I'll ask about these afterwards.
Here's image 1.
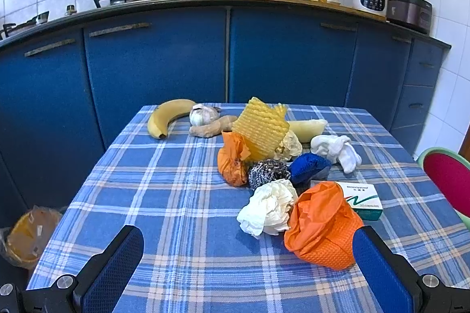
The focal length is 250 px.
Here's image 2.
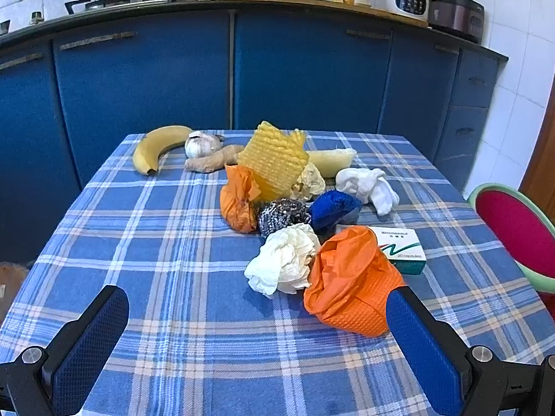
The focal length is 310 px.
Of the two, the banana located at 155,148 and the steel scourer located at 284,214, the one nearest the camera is the steel scourer.
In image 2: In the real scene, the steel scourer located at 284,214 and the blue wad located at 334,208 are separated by 2 inches, point to point.
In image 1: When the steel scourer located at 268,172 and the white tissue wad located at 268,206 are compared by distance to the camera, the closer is the white tissue wad.
